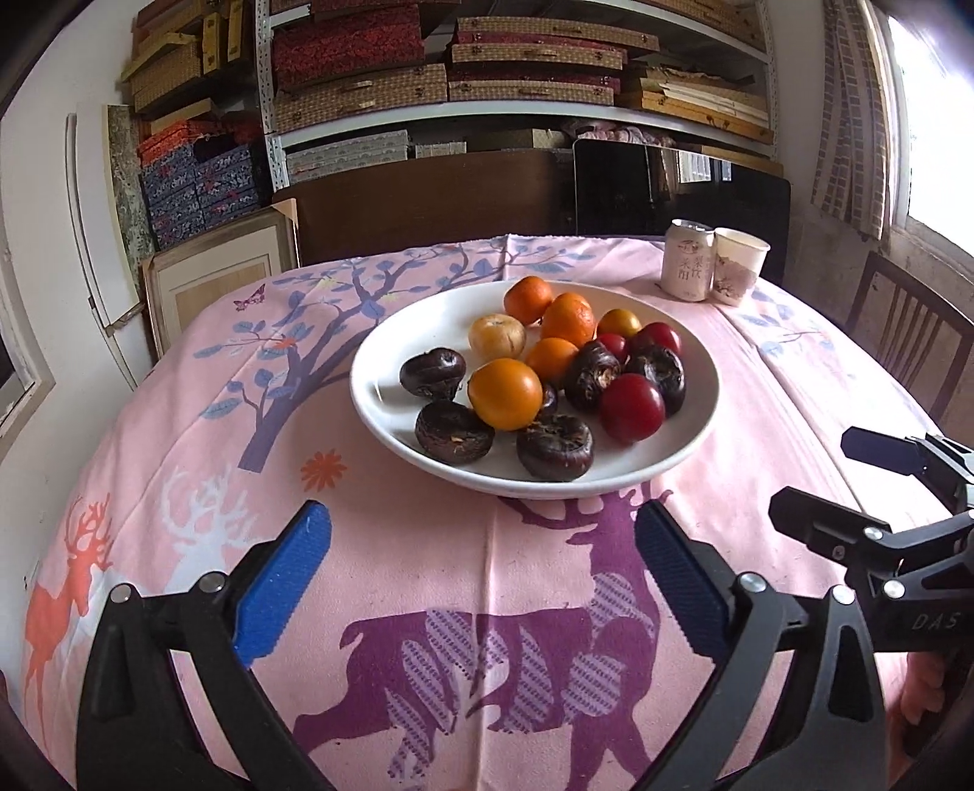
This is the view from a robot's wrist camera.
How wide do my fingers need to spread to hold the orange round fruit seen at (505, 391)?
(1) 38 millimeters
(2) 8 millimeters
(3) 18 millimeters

1

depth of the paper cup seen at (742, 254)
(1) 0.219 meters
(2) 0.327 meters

2

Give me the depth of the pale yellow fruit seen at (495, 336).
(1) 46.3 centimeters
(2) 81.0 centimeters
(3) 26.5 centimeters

3

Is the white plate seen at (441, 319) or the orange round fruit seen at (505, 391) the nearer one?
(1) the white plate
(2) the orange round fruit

2

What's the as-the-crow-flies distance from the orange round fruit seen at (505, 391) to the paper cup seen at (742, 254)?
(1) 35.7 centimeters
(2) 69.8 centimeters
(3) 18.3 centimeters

1

